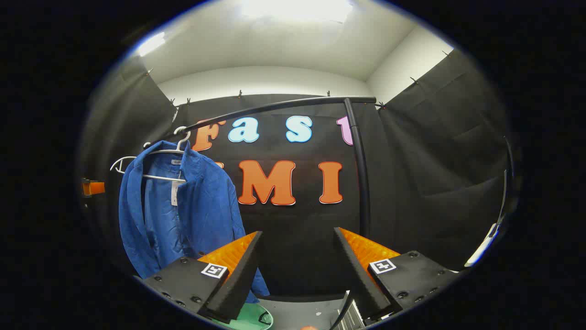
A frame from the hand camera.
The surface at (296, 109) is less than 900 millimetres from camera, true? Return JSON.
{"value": false}
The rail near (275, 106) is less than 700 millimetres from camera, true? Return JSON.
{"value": true}
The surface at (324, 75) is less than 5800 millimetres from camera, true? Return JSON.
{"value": true}
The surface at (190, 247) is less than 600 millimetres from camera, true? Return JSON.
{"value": true}
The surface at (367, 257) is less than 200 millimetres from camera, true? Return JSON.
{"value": true}
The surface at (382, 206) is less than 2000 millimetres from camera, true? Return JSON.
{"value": true}
